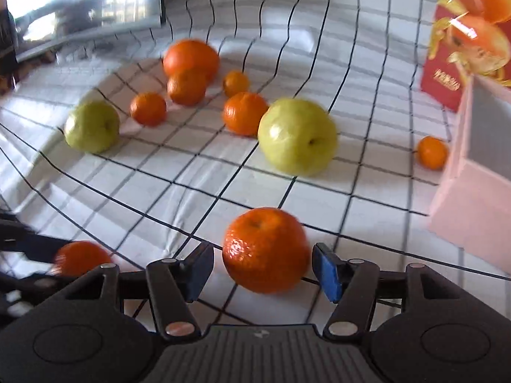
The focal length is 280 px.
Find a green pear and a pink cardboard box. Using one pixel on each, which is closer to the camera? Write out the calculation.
Green pear: at (296, 130), depth ≈ 18.5 cm
Pink cardboard box: at (494, 201), depth ≈ 12.4 cm
Comparison: 12.4 < 18.5
Closer: pink cardboard box
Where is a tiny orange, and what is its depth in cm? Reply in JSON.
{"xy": [432, 151], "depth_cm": 20.6}
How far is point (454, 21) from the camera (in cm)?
22.8
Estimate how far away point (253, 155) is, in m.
0.246
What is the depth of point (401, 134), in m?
0.258
